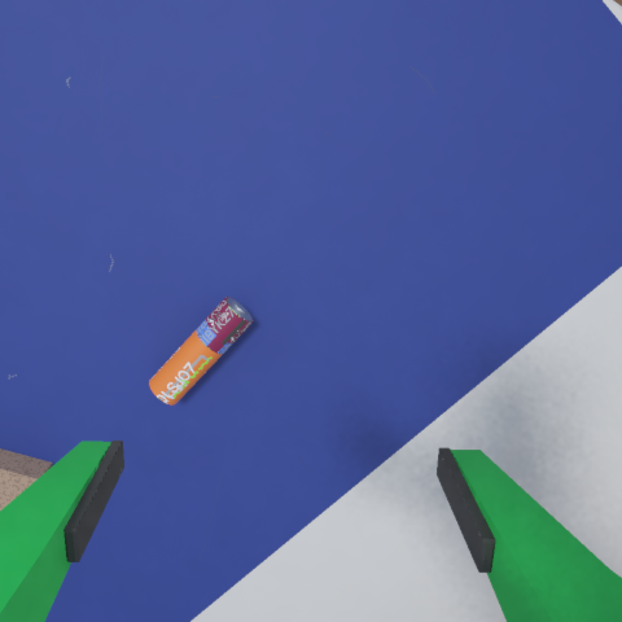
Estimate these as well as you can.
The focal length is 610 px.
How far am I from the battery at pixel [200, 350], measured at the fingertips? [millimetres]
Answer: 227
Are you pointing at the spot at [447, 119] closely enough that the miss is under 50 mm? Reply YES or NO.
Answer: NO
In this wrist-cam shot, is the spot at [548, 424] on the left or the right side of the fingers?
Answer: right
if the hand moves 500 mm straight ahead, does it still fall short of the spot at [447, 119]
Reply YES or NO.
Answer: NO
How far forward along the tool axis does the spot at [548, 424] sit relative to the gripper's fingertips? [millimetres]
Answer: 226
